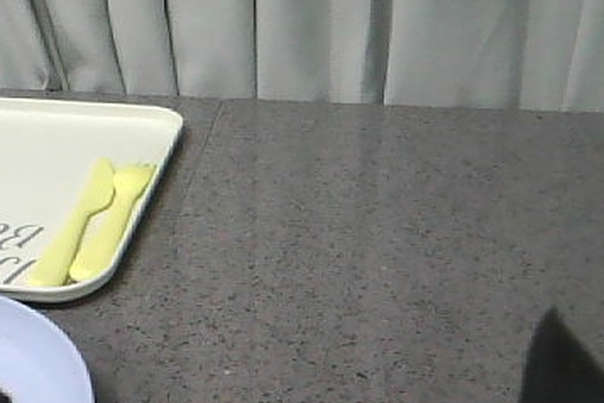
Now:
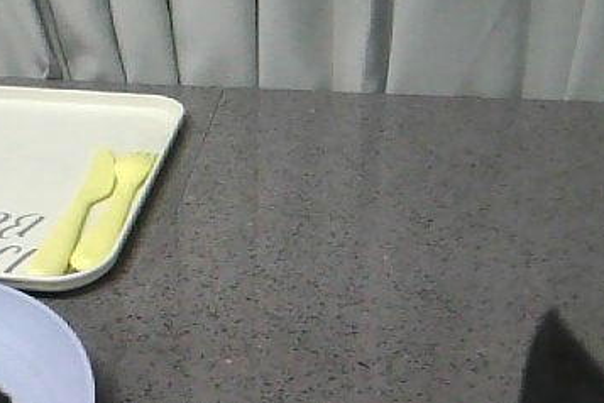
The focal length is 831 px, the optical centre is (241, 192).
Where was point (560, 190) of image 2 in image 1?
[558, 201]
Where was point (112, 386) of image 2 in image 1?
[111, 398]
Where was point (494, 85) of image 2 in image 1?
[492, 96]
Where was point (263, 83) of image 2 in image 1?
[261, 94]
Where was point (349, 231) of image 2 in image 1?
[347, 241]
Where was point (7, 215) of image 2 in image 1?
[6, 226]
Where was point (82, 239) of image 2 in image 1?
[81, 250]
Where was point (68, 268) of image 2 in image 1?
[67, 279]
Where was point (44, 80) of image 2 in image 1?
[44, 91]
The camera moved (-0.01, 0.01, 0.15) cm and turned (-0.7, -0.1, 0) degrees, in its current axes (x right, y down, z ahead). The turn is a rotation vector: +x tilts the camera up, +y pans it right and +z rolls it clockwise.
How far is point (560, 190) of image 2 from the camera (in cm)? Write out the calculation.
In image 1: (558, 201)
Lens distortion: small
Corrected for the turn = (558, 201) rotated by (0.7, 0.1, 0) degrees = (560, 191)
Parallax in y = 191 - 190 = 1 px, too small to triangulate
Estimated depth ≈ 57.4 cm
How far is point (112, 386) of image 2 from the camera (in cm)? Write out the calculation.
In image 1: (111, 398)
Lens distortion: small
Corrected for the turn = (111, 398) rotated by (0.7, 0.1, 0) degrees = (113, 387)
Parallax in x = 113 - 112 = 1 px, too small to triangulate
Estimated depth ≈ 40.7 cm
